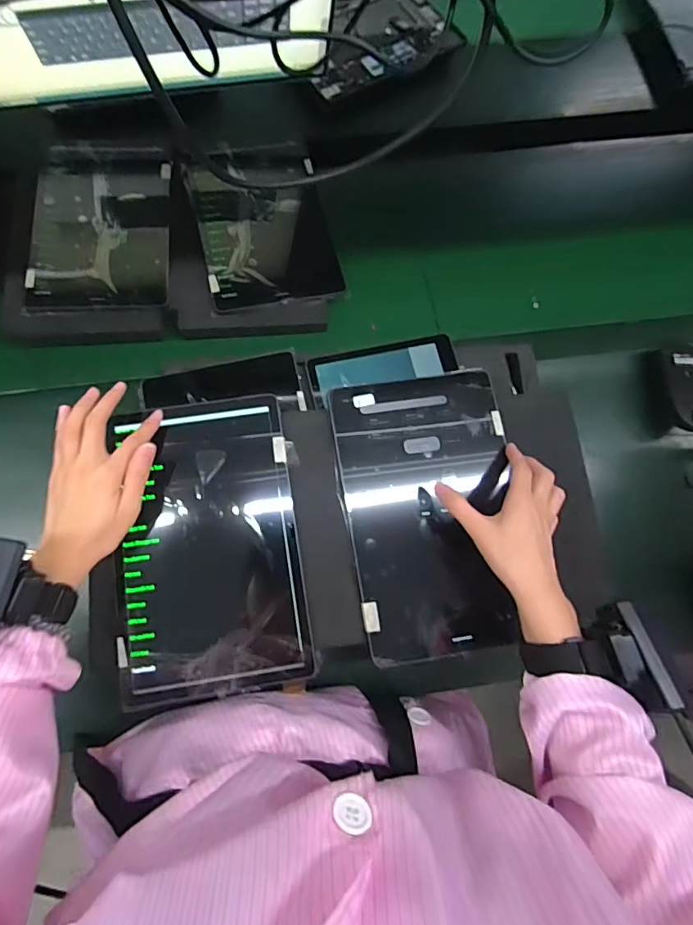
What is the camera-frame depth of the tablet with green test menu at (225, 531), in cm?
42.2
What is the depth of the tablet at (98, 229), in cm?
58.0
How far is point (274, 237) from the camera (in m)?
0.59
